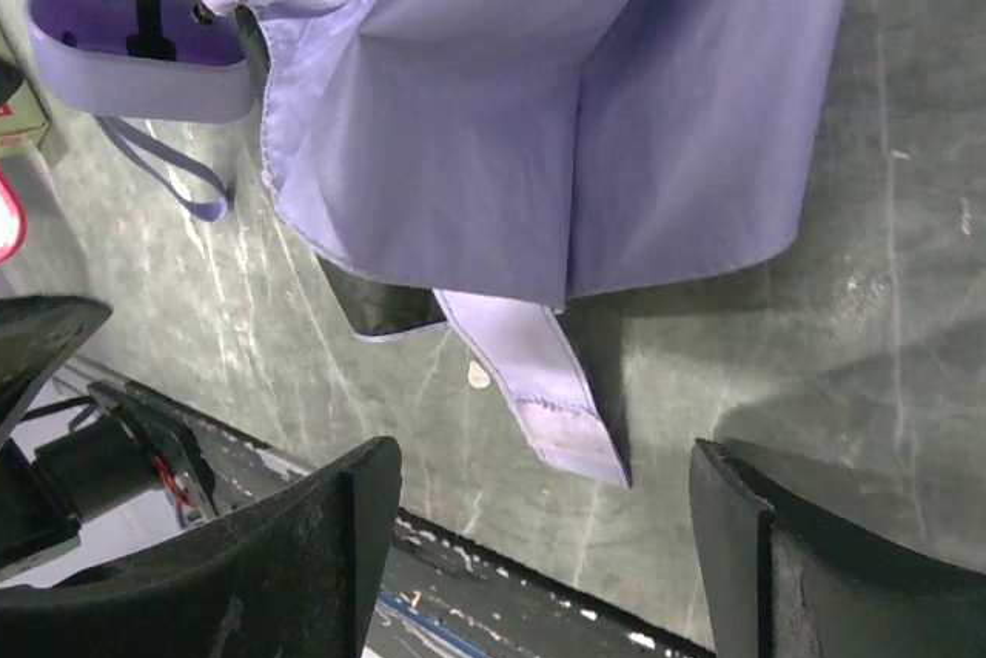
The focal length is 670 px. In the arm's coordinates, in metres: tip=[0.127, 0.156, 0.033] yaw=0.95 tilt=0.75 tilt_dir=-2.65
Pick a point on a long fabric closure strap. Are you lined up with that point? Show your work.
Long fabric closure strap: pixel (510, 330)
Where the gripper would land if it went straight down: (600, 409)
Gap right in the image: about -0.019 m
Gap up in the image: about 0.020 m
Image right, in the arm's axes = (cos(yaw), sin(yaw)) = (cos(0.95), sin(0.95)) = (0.582, 0.813)
Image up, in the arm's axes = (-sin(yaw), cos(yaw)) = (-0.813, 0.582)
Move = gap right * image right + gap up * image up = -0.019 * (0.582, 0.813) + 0.020 * (-0.813, 0.582) = (-0.027, -0.004) m
Goal = tip + move = (0.127, 0.156) + (-0.027, -0.004) = (0.100, 0.152) m
Distance to move = sqrt((-0.027)^2 + (-0.004)^2) = 0.027 m
Lined up (within 0.02 m)? 0.027 >= 0.02, so no
